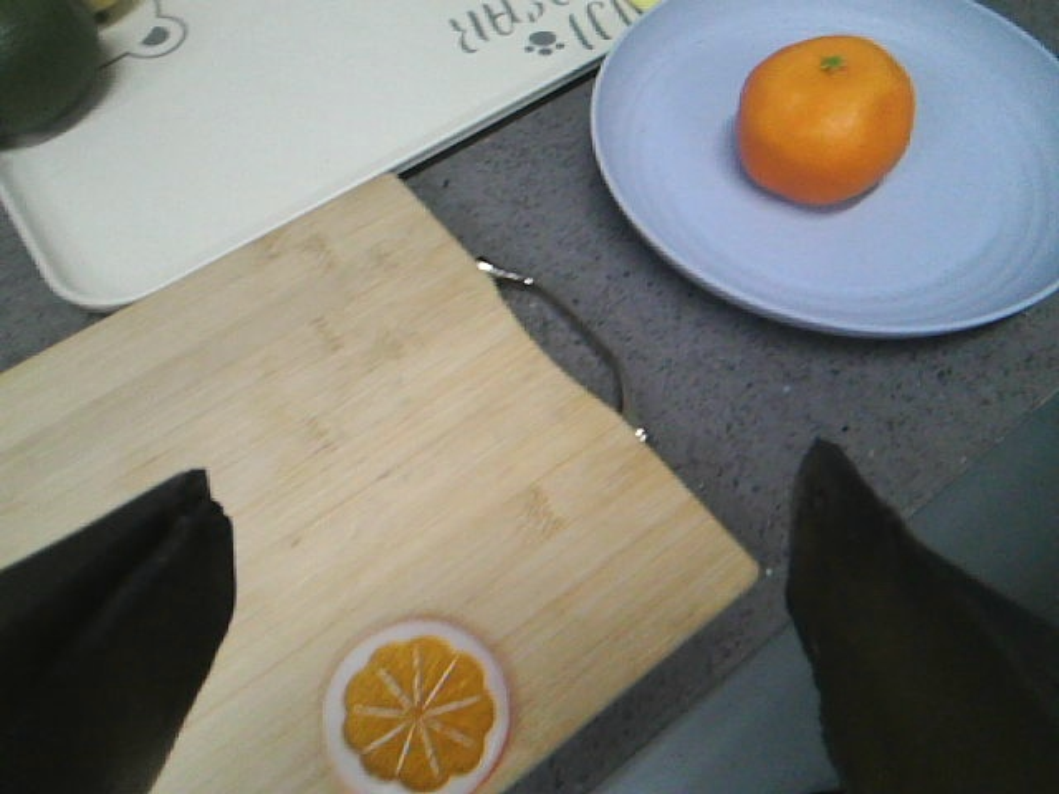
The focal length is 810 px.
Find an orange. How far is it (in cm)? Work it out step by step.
Location: (824, 116)
Opposite edges: (825, 37), (825, 204)
Apparent span = 204 - 37 = 167 px
True span ≈ 6.9 cm
Depth = focal length * true span / apparent span = 810 * 6.9 / 167 = 33.5 cm
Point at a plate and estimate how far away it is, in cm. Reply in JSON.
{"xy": [947, 248], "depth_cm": 35.9}
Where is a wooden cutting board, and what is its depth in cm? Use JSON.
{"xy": [406, 462], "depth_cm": 30.0}
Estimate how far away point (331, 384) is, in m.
0.318
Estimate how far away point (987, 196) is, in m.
0.372
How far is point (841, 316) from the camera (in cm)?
33.5
